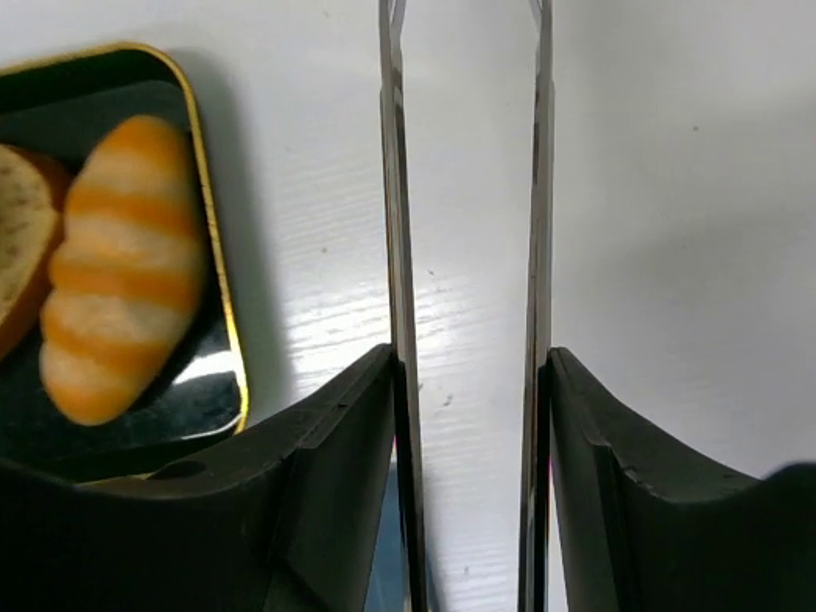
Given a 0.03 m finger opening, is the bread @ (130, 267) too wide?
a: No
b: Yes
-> b: Yes
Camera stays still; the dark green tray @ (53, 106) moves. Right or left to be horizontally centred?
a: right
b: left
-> a: right
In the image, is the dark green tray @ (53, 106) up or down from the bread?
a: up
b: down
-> a: up
